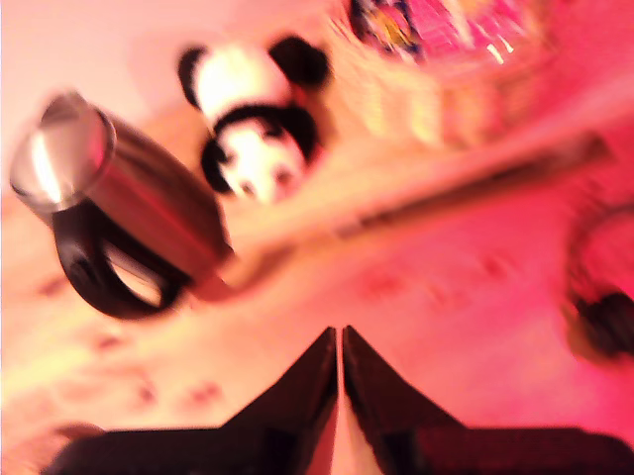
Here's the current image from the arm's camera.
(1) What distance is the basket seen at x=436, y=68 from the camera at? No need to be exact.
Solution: Somewhere near 31cm.
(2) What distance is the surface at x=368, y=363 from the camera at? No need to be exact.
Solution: Somewhere near 11cm.
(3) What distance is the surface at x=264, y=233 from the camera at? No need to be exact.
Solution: Somewhere near 42cm.
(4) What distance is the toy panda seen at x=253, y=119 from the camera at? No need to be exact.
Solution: Somewhere near 40cm.
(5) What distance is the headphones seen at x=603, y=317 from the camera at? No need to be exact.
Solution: Somewhere near 43cm.
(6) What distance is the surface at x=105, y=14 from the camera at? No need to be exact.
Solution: Somewhere near 54cm.
